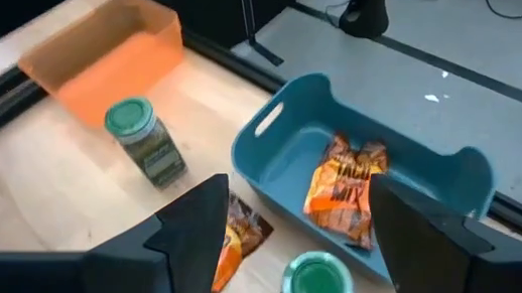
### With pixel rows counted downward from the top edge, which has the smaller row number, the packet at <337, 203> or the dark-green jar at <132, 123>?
the dark-green jar

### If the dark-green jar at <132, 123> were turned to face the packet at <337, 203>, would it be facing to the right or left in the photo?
right

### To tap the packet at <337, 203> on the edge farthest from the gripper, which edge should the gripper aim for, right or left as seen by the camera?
right

